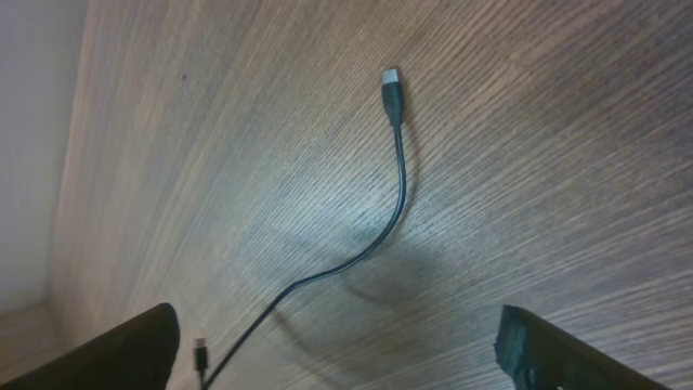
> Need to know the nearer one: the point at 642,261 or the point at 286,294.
the point at 642,261
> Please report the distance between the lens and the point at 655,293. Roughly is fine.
13 cm
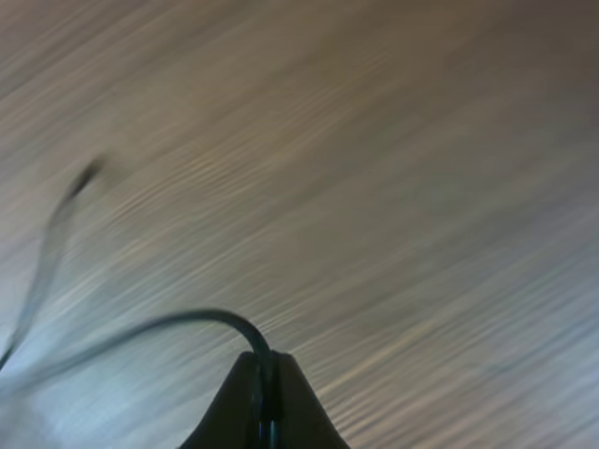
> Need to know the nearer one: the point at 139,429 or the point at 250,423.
the point at 250,423
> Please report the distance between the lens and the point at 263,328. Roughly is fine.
23 cm
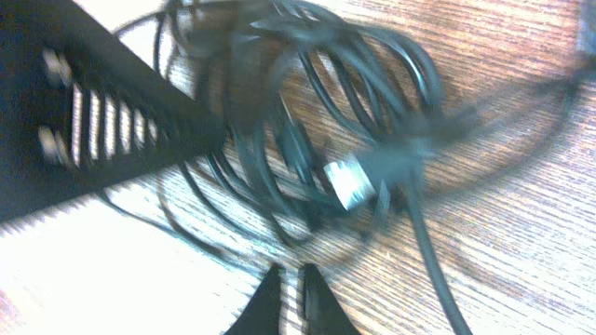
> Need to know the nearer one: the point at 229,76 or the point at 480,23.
the point at 480,23
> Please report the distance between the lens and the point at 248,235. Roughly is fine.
14 cm
